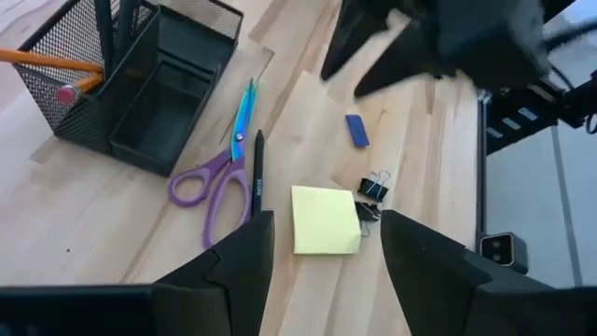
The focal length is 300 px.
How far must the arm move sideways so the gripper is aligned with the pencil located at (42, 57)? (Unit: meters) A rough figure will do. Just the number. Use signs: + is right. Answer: -0.19
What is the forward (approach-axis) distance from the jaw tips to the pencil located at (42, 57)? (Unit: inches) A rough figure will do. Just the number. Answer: 5
